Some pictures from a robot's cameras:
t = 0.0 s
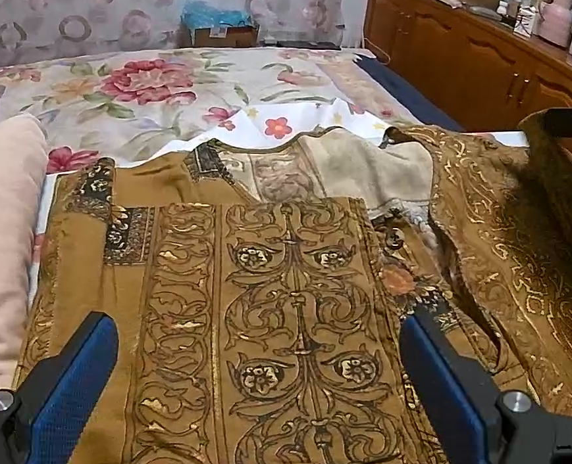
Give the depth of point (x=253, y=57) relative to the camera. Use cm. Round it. Approximately 124 cm.
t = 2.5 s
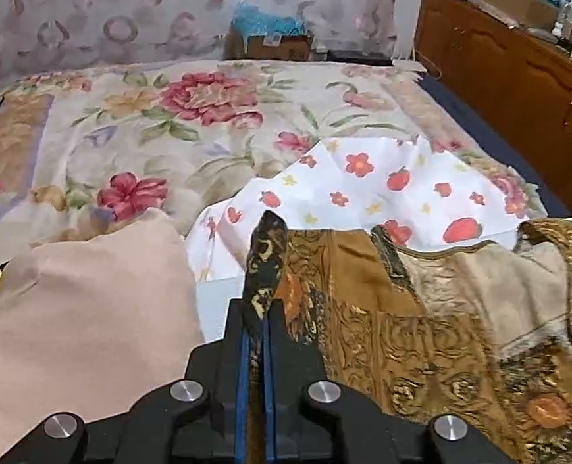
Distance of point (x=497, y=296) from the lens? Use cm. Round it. Approximately 25 cm.
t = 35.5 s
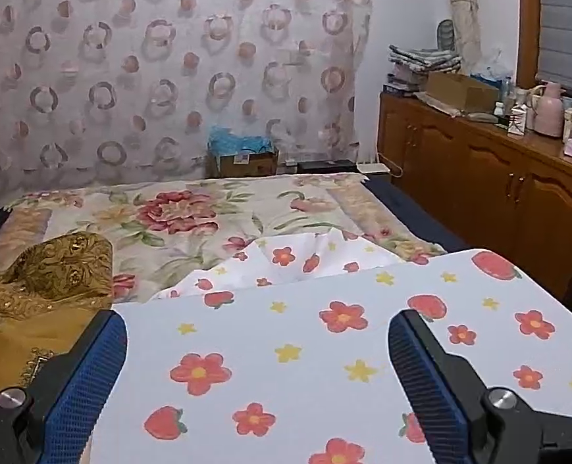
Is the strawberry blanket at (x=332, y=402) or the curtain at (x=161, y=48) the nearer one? The strawberry blanket.
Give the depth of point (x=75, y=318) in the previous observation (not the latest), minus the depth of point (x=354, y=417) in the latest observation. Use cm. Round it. -15 cm.
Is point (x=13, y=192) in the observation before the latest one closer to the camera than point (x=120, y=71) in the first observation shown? Yes.
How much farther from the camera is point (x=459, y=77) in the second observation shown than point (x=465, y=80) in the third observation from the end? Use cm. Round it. 24 cm.
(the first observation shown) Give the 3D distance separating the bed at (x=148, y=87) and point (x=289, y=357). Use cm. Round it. Approximately 98 cm.
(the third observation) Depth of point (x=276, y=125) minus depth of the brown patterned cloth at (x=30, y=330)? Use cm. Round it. Approximately 190 cm.
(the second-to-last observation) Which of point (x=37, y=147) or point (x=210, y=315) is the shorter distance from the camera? Point (x=210, y=315).
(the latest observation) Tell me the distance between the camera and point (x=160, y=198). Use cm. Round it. Approximately 138 cm.
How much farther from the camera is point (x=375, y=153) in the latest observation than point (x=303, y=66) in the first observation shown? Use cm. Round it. 125 cm.
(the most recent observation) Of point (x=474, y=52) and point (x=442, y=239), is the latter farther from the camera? No.
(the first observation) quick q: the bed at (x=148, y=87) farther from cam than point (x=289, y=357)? Yes.
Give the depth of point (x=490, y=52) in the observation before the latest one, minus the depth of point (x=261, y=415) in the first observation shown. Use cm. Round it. 137 cm.
